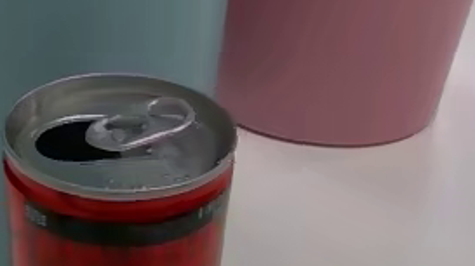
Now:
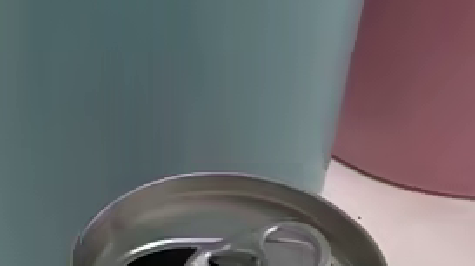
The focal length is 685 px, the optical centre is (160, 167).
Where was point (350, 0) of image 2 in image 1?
out of view
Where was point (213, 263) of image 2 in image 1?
[108, 126]
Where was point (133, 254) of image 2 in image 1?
[50, 124]
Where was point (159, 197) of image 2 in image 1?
[68, 90]
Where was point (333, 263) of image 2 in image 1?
[195, 122]
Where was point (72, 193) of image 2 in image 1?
out of view
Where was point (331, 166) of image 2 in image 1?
hidden
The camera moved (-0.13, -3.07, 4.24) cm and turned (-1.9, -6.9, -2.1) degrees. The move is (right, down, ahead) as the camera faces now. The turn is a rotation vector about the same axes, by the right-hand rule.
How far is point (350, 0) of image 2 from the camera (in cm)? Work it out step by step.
Same point in image 1: out of view, so can't triangulate
Estimated depth: about 17.2 cm
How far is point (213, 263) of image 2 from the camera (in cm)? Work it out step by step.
Same point in image 1: (108, 126)
Lens distortion: small
Corrected for the turn = (108, 126) rotated by (1.9, 6.9, 2.1) degrees = (193, 103)
Shift in y = 103 - 263 = -160 px
Pixels from centre = 103 - 167 = -64 px
Depth = (focal length * move down - pixels from centre * move ahead) / shift = (685 * (-3.07) - (-64) * 4.24) / (-160) = (-2102.95 - (-271.36)) / (-160) = -1831.59 / (-160) = 11.4 cm
